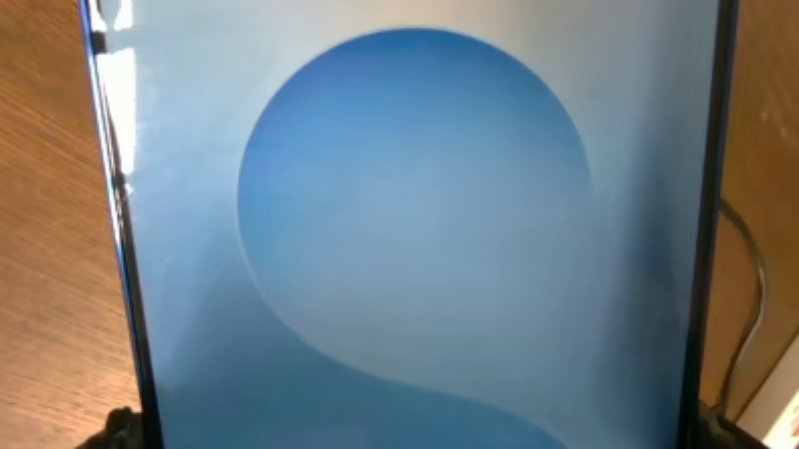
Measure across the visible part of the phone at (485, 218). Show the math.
Real size ≈ 7.5 cm
Endpoints: (114, 218), (713, 218)
Size in pixels = 713 - 114 = 599 px
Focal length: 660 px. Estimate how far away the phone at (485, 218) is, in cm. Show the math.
Distance = focal length * real size / size in pixels = 660 * 7.5 / 599 = 8.3 cm
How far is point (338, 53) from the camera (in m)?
0.076
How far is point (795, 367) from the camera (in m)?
0.493
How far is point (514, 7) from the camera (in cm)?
7.5
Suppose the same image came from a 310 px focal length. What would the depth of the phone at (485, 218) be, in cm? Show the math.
Distance = focal length * real size / size in pixels = 310 * 7.5 / 599 = 3.9 cm
